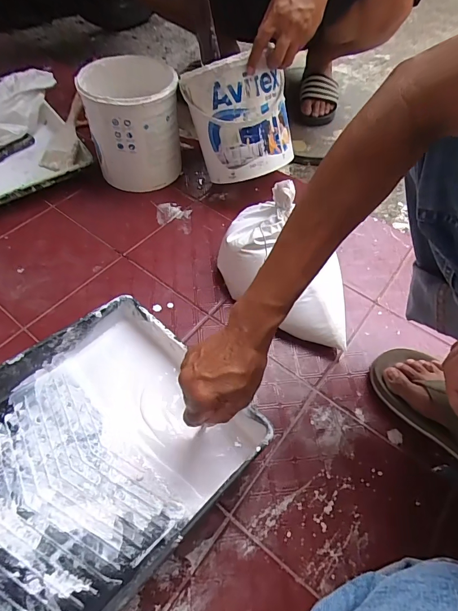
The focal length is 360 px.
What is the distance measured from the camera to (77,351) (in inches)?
19.35

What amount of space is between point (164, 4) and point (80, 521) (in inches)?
41.86

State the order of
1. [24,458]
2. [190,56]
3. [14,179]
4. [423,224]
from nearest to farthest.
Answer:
[423,224]
[24,458]
[14,179]
[190,56]

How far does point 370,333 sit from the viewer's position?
0.586 m

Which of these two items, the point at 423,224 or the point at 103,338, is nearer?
the point at 423,224

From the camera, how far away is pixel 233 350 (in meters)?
0.329

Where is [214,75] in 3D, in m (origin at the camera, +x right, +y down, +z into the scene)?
(-0.024, -0.369, 0.581)

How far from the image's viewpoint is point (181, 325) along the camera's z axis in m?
0.575

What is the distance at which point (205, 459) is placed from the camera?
42.8cm

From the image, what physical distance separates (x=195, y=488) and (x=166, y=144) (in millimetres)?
597

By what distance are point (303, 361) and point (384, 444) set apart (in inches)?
6.03

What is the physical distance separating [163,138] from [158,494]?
598mm

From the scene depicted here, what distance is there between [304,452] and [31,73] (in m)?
0.935

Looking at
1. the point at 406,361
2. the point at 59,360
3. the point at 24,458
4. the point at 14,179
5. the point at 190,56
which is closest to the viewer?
the point at 24,458

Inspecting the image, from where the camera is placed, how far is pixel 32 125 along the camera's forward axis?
78.8cm

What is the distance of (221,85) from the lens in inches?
23.43

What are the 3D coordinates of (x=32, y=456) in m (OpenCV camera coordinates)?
(-0.214, 0.165, 0.395)

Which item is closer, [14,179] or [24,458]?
[24,458]

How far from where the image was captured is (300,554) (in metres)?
0.408

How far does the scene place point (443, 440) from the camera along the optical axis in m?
0.461

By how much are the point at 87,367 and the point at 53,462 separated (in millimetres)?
122

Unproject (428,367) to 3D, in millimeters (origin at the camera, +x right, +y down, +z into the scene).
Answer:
(287, 89, 520)

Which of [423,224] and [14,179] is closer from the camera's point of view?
[423,224]
